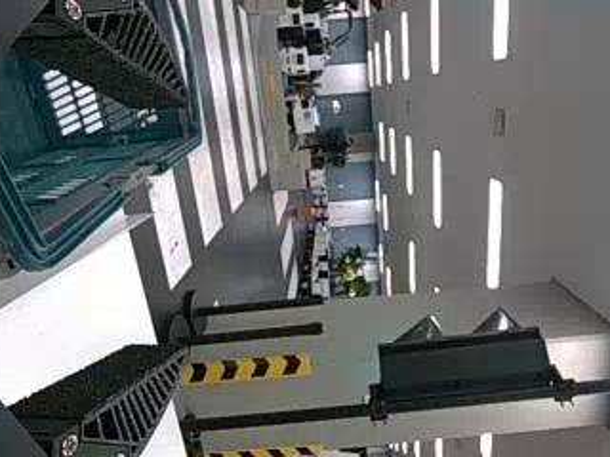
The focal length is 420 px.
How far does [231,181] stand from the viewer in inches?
166.26

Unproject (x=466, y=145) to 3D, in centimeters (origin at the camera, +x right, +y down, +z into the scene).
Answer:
(198.2, -101.9, 490.5)

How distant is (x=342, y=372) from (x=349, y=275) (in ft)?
27.088

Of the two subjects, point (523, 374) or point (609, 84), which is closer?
point (523, 374)

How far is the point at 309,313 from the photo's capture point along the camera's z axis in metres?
3.094

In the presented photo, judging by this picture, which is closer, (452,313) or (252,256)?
(452,313)

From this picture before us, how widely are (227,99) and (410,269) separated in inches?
235.37

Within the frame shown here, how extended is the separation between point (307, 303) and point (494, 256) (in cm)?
242.5

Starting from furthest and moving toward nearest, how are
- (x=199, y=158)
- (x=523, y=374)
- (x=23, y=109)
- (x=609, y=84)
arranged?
(x=199, y=158)
(x=609, y=84)
(x=523, y=374)
(x=23, y=109)

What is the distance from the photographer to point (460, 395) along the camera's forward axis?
165.5 cm

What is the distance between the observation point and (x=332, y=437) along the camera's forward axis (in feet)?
8.578

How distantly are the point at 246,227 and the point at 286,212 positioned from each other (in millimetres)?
3644

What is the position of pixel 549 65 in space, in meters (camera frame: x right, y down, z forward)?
(1.809, -1.207, 2.872)

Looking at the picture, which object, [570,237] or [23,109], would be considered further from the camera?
[570,237]

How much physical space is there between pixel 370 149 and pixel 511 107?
9.137 m

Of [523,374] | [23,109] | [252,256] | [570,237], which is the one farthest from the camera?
[252,256]

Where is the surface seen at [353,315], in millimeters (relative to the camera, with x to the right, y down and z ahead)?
(356, 624, 2956)

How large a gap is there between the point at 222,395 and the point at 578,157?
2.788 meters

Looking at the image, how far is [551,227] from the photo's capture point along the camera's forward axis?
302.7cm

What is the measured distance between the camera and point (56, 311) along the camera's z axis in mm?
450

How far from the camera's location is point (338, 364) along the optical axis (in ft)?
8.135

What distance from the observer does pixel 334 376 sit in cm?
250.3

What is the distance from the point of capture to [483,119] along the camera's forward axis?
14.025ft
